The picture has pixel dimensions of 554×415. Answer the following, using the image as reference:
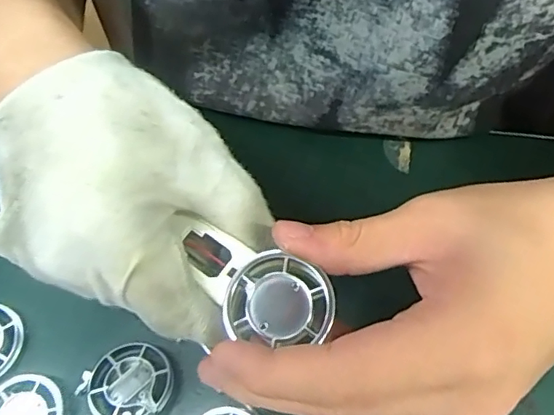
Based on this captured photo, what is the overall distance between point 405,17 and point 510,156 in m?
0.13

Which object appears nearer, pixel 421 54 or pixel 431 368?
pixel 431 368

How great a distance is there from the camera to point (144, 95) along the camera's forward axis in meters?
0.20

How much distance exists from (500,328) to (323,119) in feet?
0.56

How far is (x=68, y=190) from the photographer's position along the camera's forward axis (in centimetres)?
18.1

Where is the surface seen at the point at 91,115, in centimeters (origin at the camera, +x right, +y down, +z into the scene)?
(-6.6, -3.3, 19.0)

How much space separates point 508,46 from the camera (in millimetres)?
238

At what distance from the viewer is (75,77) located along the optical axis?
19.8cm

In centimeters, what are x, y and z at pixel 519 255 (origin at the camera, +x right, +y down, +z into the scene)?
(7.6, 1.5, 16.9)

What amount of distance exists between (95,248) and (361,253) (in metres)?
0.09

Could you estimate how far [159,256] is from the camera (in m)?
0.19

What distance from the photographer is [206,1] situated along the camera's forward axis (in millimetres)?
243

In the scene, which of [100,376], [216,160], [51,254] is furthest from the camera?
[100,376]

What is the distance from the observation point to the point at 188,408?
27.3cm

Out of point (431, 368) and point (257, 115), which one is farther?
point (257, 115)

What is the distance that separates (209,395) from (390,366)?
0.14m

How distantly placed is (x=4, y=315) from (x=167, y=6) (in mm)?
181

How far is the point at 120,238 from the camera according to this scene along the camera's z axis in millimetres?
178

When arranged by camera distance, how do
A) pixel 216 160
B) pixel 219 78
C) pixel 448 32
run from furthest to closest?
pixel 219 78, pixel 448 32, pixel 216 160

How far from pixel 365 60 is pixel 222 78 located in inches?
3.48

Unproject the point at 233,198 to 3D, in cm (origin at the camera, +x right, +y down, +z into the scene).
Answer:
(-1.7, -0.4, 20.6)

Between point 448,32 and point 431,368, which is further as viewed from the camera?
point 448,32

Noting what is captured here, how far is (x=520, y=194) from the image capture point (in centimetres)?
19.0
